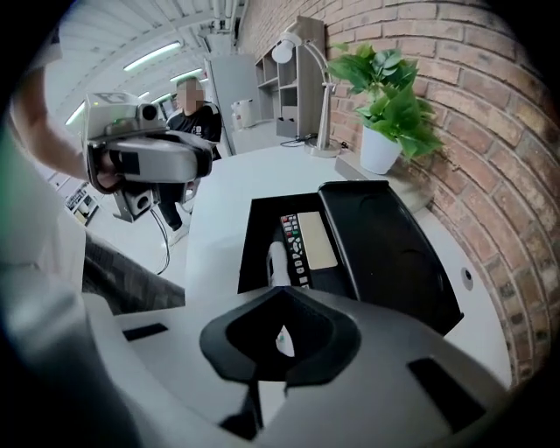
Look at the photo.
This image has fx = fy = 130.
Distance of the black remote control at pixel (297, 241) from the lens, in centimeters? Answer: 20.0 cm
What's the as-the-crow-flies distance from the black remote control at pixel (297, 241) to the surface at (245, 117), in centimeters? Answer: 111.0 cm
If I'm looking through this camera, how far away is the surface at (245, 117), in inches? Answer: 33.3 in
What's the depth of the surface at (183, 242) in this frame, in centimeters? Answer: 111.2 cm
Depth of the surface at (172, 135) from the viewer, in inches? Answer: 4.2 in
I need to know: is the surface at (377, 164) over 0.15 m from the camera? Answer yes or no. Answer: Yes
